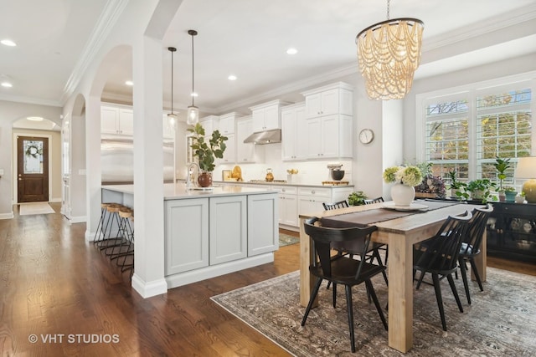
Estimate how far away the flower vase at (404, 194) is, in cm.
288.1
